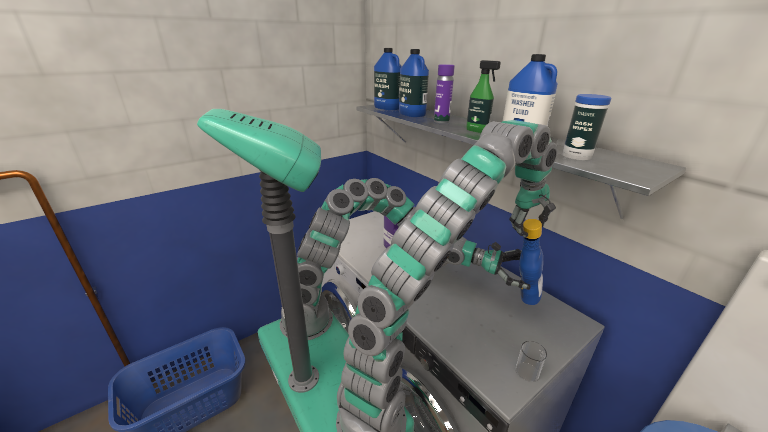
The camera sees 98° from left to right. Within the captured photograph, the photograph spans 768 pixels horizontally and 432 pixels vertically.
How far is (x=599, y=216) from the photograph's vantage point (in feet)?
3.775

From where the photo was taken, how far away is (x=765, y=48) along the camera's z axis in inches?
29.98

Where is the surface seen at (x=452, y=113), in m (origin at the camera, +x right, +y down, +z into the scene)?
(0.317, -0.475, 1.550)

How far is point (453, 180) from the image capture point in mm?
655

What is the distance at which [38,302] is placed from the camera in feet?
4.847

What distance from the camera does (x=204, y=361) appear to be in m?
2.050

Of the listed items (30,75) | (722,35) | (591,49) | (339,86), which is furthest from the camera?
(339,86)

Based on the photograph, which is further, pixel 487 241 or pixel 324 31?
pixel 324 31

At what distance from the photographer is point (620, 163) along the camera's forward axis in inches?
37.48

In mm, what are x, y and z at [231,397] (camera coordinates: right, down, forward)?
(-801, 953, 1759)

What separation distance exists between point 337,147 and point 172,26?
3.207 feet

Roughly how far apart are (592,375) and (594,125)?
1006 mm

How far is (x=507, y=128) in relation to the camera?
0.688m

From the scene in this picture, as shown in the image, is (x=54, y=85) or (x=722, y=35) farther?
(x=54, y=85)

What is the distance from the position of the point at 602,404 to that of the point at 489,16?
1582mm

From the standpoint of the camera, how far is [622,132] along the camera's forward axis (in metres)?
1.029

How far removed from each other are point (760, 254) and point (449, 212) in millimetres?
835

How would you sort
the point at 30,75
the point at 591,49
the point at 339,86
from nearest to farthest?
the point at 591,49, the point at 30,75, the point at 339,86

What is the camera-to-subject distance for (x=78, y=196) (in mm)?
1421

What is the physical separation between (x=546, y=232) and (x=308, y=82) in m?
1.407

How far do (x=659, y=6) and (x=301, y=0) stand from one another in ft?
4.773

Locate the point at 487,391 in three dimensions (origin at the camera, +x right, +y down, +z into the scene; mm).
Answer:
(302, 512, 977)

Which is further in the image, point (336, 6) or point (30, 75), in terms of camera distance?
point (336, 6)
